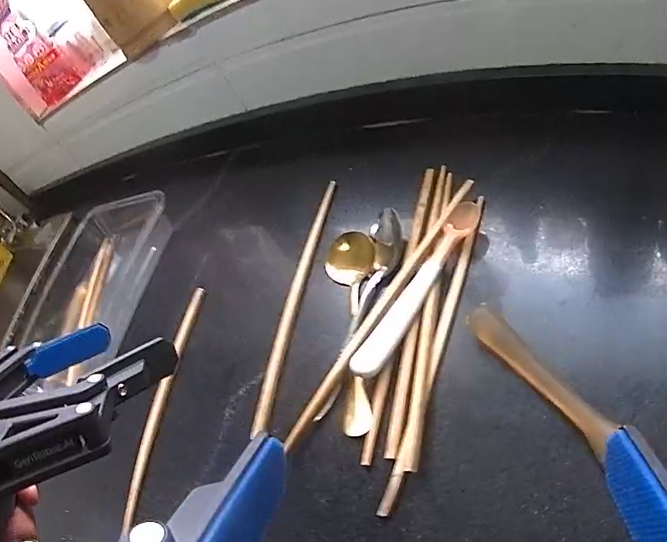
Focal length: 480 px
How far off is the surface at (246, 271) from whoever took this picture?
~43.5 centimetres
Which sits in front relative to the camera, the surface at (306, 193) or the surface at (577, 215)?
The surface at (577, 215)
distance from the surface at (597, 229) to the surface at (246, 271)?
~30.0 centimetres
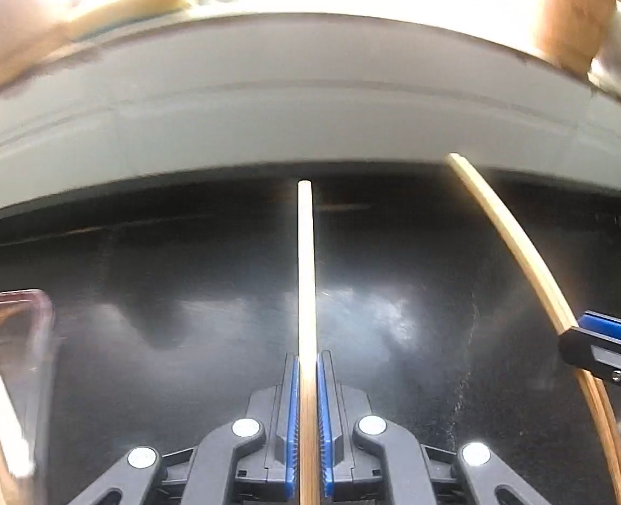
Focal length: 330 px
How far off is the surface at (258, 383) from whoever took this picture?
~20.5 centimetres
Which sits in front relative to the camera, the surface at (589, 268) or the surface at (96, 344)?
The surface at (96, 344)
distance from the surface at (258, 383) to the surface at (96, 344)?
~13.3 centimetres
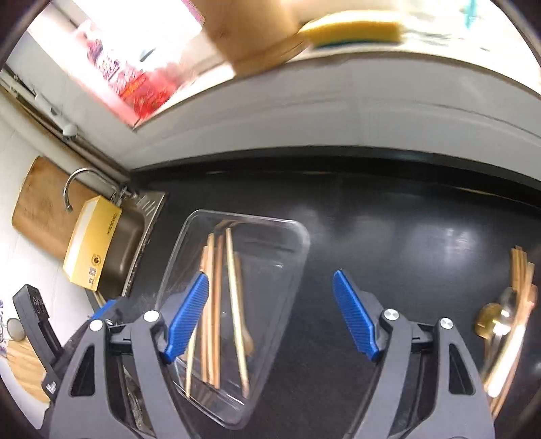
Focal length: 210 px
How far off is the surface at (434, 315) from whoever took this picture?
~16.0 centimetres
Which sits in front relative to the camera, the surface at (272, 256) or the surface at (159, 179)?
The surface at (272, 256)
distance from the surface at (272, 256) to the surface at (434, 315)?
~22.4 centimetres
